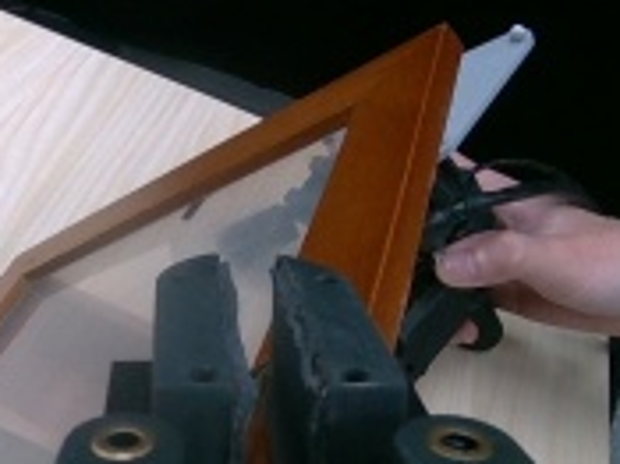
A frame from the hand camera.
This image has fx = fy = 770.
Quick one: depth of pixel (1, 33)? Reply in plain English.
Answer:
Close to 494 mm.
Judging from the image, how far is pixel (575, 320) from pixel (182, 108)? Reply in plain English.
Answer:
Best guess: 265 mm.
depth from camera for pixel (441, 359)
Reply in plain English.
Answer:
That's 431 mm.
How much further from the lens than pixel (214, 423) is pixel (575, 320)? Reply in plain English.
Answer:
Something like 319 mm.
